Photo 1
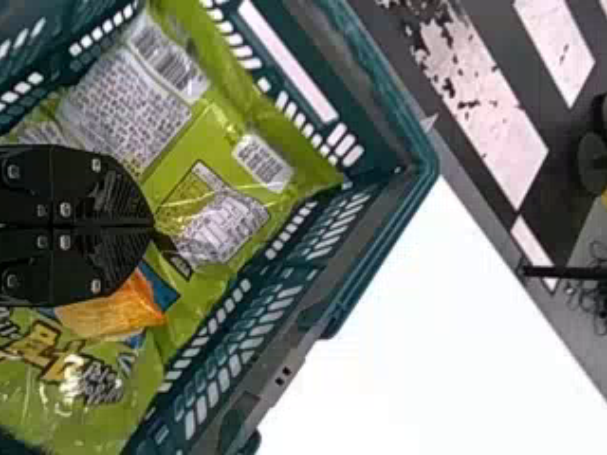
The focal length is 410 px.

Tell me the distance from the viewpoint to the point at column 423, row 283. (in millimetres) Somewhere near 459 millimeters.
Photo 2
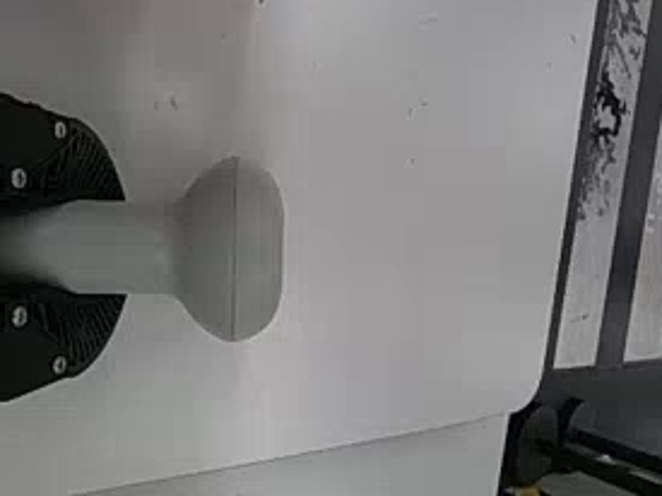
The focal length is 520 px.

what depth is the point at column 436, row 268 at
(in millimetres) It's 368 millimeters away.
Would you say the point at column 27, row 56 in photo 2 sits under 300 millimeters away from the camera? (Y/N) Y
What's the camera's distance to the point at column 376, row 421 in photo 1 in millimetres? Its depth is about 415 millimeters.
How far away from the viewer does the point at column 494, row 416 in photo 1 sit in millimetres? About 513 millimeters.
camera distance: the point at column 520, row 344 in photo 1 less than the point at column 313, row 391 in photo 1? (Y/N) N
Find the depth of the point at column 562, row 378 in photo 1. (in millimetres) That's 594 millimeters.
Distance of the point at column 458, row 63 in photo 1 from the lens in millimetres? It's 1699 millimeters away.
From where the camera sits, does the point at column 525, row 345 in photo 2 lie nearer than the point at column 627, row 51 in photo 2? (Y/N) Y
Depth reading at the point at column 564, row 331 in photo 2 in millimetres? Somewhere near 2226 millimeters.
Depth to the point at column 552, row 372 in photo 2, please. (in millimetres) The depth is 2204 millimeters.
